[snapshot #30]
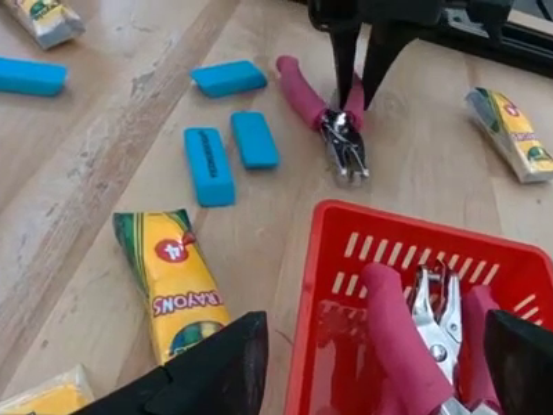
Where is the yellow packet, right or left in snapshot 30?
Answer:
Left.
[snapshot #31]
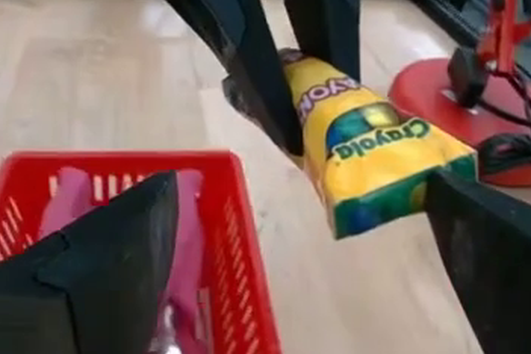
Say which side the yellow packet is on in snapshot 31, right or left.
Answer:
Right.
